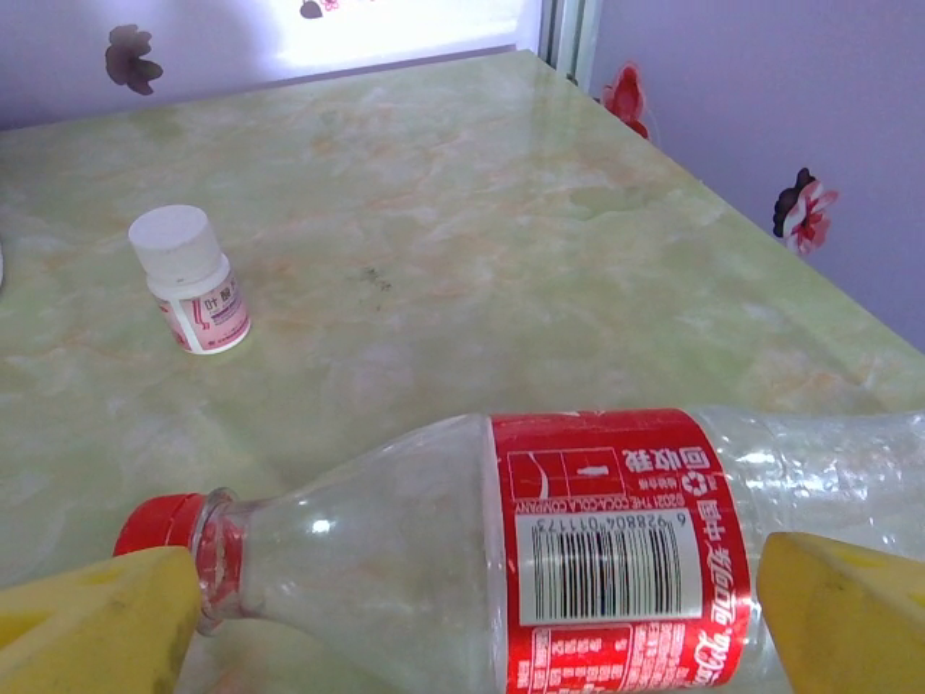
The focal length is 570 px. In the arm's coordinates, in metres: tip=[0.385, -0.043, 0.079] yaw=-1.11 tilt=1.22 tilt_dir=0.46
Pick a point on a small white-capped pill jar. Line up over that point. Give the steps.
Small white-capped pill jar: at (191, 279)
Spot straight below the gripper: (477, 600)
Error right in the image ≈ -0.095 m
Error up in the image ≈ 0.113 m
Image right, in the arm's axes = (cos(yaw), sin(yaw)) = (cos(-1.11), sin(-1.11)) = (0.445, -0.896)
Image up, in the arm's axes = (-sin(yaw), cos(yaw)) = (0.896, 0.445)
Move = error right * image right + error up * image up = -0.095 * (0.445, -0.896) + 0.113 * (0.896, 0.445) = (0.059, 0.135) m
Target = tip + move = (0.385, -0.043) + (0.059, 0.135) = (0.444, 0.092) m
Distance to move = sqrt(0.059^2 + 0.135^2) = 0.147 m
Lined up before moving (within 0.02 m)? 0.147 >= 0.02, so no
